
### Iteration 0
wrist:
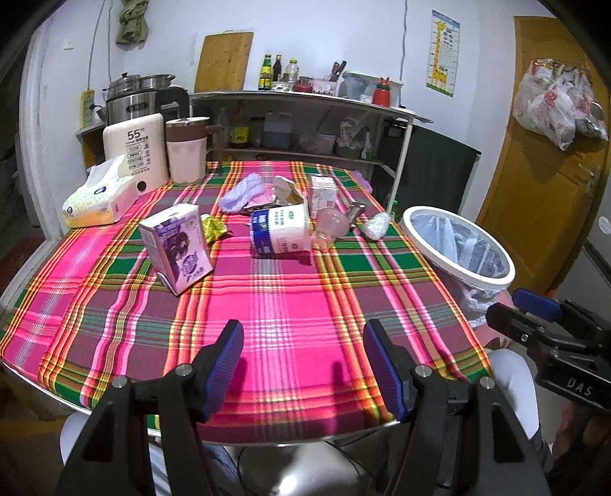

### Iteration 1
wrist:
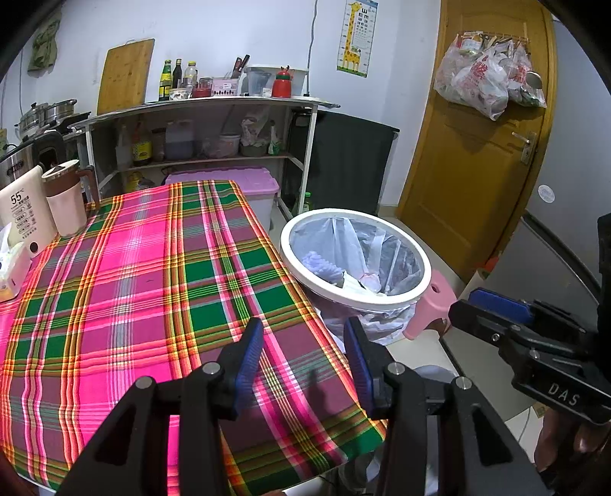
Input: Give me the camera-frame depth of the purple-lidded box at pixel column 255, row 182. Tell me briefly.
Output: Its depth is about 1020 millimetres.
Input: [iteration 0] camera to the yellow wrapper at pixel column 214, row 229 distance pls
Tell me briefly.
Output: I'd say 268 millimetres.
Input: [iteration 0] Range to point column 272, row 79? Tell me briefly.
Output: Approximately 1007 millimetres.
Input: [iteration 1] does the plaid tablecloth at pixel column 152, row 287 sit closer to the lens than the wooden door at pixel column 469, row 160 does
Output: yes
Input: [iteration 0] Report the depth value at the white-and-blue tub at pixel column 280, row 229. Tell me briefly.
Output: Looks like 233 millimetres.
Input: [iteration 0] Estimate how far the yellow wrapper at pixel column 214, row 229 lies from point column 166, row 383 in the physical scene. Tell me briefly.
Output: Roughly 228 millimetres in a straight line.
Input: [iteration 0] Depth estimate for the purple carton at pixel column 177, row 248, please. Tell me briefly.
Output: 184 millimetres, roughly.
